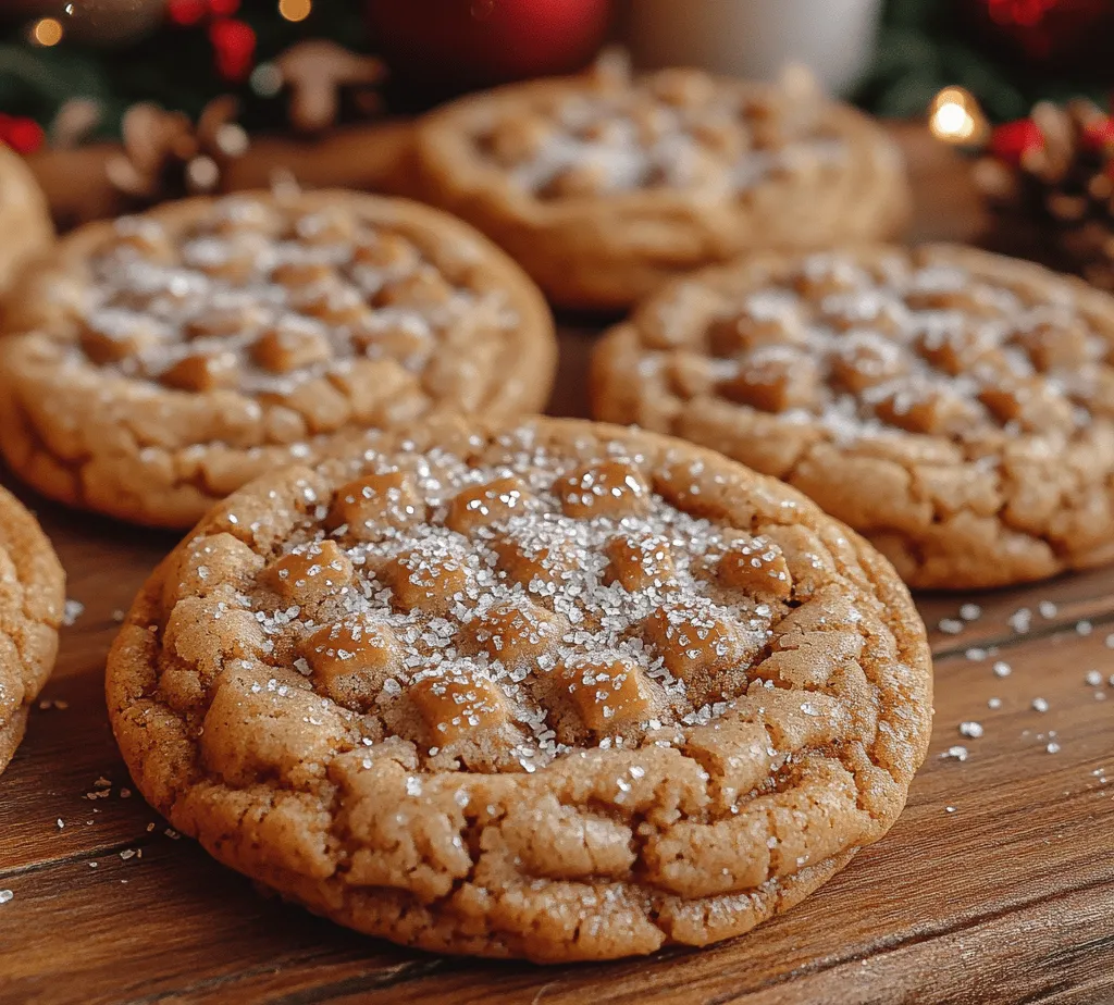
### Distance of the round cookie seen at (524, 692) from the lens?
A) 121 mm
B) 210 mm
B)

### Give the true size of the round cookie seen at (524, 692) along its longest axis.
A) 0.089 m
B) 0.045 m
A)

